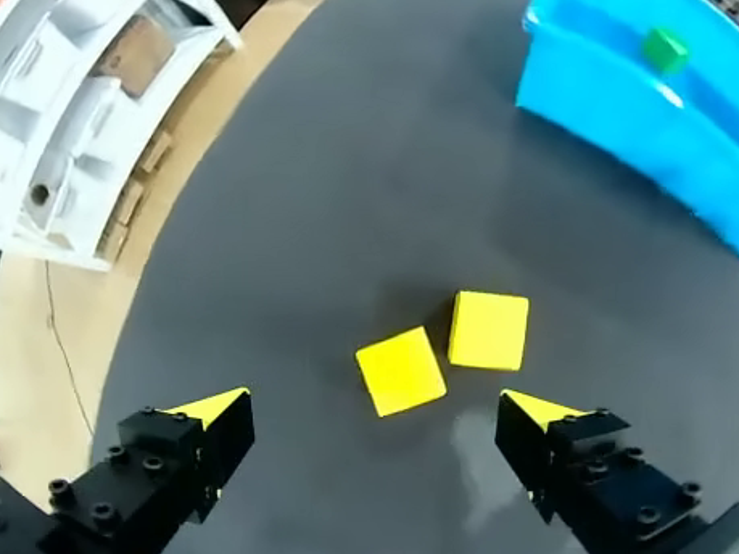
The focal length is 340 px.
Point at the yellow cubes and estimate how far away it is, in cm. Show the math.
Pixel: (401, 372)
Endpoints: (366, 386), (437, 359)
Size in pixels = √((437 − 366)² + (386 − 359)²) = 76 px
Real size ≈ 3.2 cm
Distance = focal length × real size ÷ size in pixels = 340 × 3.2 ÷ 76 = 14.3 cm
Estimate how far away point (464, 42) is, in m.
0.191
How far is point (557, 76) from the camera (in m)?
0.131
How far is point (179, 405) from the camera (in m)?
0.182
